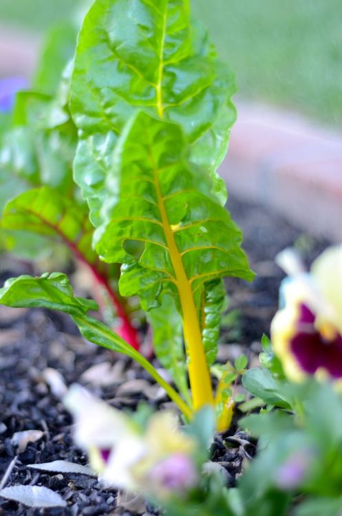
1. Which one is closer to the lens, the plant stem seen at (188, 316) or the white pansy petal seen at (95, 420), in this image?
white pansy petal
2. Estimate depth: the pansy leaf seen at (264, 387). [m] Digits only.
0.518
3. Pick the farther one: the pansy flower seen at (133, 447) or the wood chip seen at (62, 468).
wood chip
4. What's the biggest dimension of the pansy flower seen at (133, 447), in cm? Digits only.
5.9
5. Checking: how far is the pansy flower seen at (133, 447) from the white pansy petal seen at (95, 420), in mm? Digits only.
18
